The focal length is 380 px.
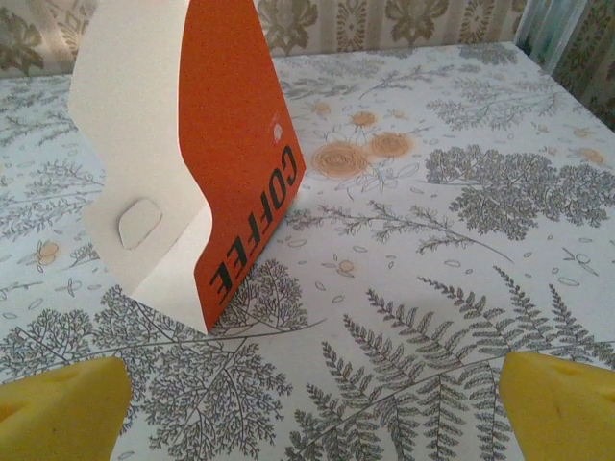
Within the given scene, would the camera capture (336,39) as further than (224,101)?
Yes

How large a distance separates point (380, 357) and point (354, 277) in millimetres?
46

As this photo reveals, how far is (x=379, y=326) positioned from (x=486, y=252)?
8.0cm

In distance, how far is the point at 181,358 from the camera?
0.17 meters

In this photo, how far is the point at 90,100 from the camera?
0.524ft

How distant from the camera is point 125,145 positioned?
0.585 feet

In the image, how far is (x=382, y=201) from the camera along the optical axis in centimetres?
24.1

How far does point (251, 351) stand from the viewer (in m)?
0.18

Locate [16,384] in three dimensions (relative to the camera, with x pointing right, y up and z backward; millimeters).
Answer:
(-60, -31, -76)

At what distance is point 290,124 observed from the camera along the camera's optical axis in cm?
22.1

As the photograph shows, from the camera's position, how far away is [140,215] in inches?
7.79

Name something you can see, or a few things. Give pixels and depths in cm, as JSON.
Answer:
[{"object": "coffee pack", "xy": [240, 144], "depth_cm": 16.9}]

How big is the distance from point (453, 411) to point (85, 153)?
0.969 ft

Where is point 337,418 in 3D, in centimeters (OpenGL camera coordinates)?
(1.2, -7.9, -15.7)

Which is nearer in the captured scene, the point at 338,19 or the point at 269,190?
the point at 269,190

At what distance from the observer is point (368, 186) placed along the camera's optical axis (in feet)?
0.82

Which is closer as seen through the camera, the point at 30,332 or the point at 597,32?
the point at 30,332

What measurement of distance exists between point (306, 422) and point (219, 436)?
3.6 centimetres
